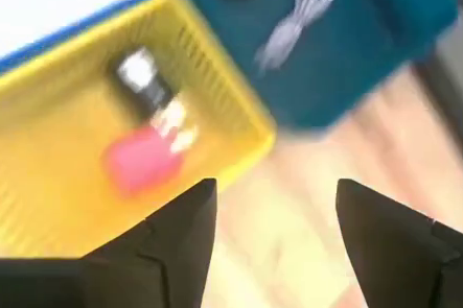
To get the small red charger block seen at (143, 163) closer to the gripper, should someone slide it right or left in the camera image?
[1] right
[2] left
[1]
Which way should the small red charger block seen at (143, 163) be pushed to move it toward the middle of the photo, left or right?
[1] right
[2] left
[1]
